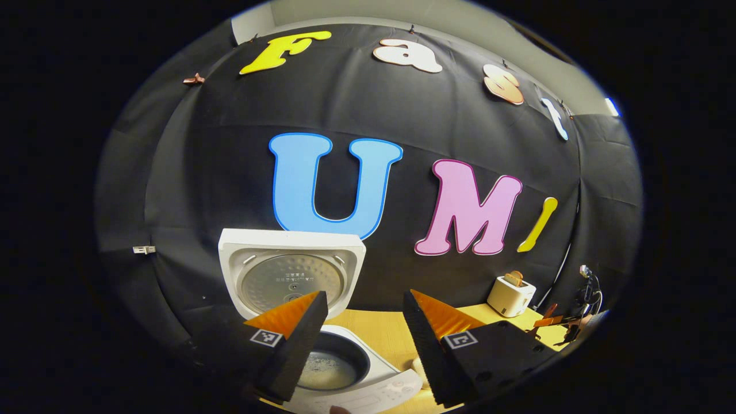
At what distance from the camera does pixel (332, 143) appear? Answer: 414 mm
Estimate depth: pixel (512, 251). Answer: 526 mm
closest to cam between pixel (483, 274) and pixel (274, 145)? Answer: pixel (274, 145)
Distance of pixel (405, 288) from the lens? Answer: 528 mm
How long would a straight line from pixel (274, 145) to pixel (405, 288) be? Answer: 603 mm
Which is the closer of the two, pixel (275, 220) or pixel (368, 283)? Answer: pixel (275, 220)
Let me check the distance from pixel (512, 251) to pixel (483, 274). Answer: 154 mm
